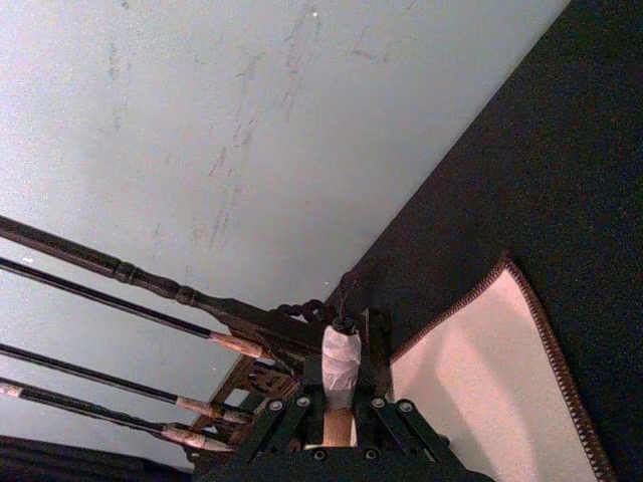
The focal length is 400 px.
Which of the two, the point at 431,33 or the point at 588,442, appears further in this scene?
the point at 431,33

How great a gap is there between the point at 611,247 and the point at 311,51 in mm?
242

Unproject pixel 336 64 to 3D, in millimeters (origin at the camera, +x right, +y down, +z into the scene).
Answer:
(13, -140, 312)

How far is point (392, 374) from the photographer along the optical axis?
29.9 cm

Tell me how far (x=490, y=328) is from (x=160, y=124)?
0.317 m

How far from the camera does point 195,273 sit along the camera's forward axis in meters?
0.493

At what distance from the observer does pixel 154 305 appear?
1.790 feet

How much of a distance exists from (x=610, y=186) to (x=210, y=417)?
0.378 meters

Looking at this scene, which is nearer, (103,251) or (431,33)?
(431,33)

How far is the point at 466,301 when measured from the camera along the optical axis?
0.249 meters

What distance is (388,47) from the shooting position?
0.988ft

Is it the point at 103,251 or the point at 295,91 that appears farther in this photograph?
the point at 103,251

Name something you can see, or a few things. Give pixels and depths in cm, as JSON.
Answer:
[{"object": "grey end cap", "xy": [341, 358], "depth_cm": 14.8}]

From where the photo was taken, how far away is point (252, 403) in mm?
662

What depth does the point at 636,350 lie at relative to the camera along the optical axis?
152 millimetres

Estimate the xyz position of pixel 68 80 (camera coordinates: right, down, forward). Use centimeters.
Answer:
(-21.3, -13.7, 33.4)

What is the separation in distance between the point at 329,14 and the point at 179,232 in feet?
0.911

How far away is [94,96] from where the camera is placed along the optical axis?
1.122 ft
